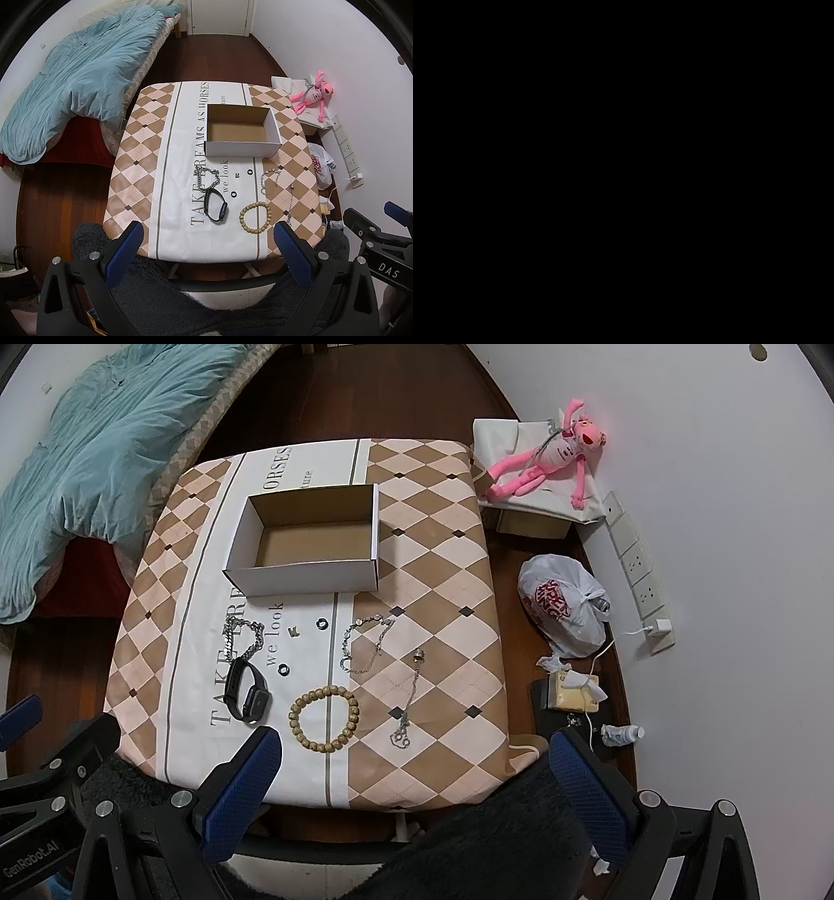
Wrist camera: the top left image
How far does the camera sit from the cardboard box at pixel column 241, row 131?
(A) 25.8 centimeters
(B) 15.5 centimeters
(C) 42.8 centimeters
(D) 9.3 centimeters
C

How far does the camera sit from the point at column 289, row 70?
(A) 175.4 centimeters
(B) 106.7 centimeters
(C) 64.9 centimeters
B

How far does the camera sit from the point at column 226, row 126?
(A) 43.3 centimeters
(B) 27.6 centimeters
A

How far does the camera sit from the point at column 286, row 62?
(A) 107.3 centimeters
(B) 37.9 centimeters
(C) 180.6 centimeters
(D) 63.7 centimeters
A

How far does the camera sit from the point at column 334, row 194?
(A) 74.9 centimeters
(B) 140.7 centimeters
A

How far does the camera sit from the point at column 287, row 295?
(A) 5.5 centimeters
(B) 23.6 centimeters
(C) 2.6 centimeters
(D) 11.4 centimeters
B

